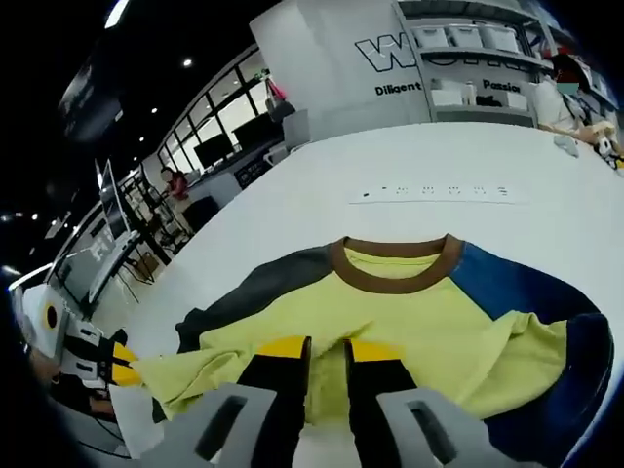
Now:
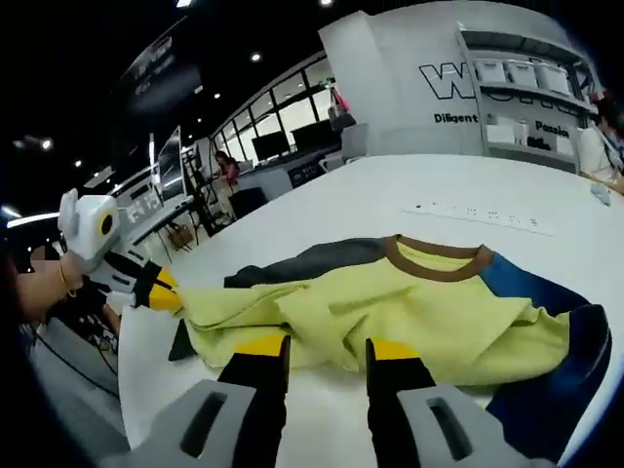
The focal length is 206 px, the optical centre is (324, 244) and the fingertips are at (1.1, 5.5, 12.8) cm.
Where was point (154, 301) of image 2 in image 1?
[119, 381]
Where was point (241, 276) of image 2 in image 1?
[188, 325]
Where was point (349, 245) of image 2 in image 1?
[292, 261]
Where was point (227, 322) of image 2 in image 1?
[186, 391]
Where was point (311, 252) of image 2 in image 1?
[252, 278]
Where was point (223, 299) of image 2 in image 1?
[177, 368]
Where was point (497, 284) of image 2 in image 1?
[473, 285]
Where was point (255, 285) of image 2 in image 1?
[203, 333]
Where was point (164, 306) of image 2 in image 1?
[129, 383]
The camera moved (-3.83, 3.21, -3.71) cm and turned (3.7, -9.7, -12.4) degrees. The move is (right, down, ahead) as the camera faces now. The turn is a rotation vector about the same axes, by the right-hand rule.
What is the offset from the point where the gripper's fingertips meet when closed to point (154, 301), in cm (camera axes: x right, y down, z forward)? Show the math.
In image 1: (119, 381)
Lens distortion: too large to triangulate
Estimated depth ≈ 15.9 cm
Right of the camera ≈ -18.4 cm
Down from the camera ≈ 6.2 cm
Offset = (right, down, depth) - fingertips = (-18.4, 6.2, 15.9) - (1.1, 5.5, 12.8) = (-19.5, 0.7, 3.1) cm
Would closing now pinch that exact spot? no
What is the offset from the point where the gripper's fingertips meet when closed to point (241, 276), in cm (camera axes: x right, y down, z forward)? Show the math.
In image 1: (188, 325)
Lens distortion: too large to triangulate
Estimated depth ≈ 25.6 cm
Right of the camera ≈ -11.1 cm
Down from the camera ≈ 4.3 cm
Offset = (right, down, depth) - fingertips = (-11.1, 4.3, 25.6) - (1.1, 5.5, 12.8) = (-12.2, -1.2, 12.8) cm
Would closing now pinch that exact spot? no
